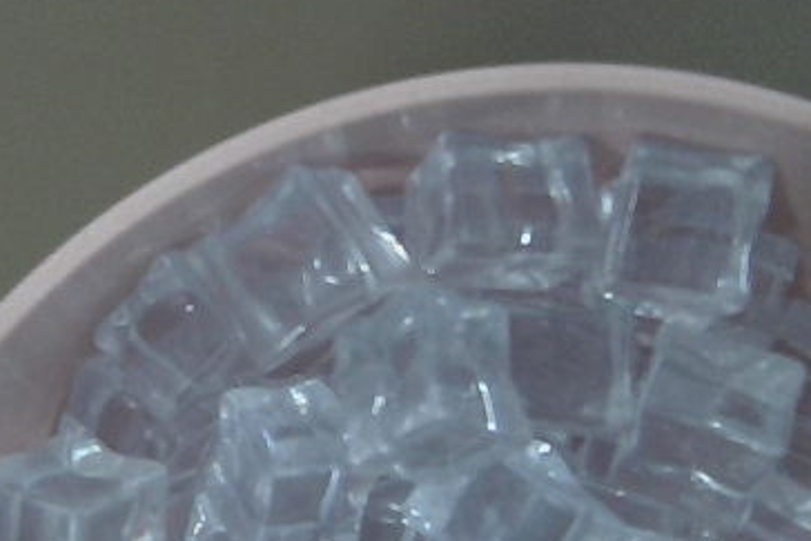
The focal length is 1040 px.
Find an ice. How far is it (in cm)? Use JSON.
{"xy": [502, 212], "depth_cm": 15.7}
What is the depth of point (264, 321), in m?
0.162
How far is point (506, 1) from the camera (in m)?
0.229
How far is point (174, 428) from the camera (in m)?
0.167
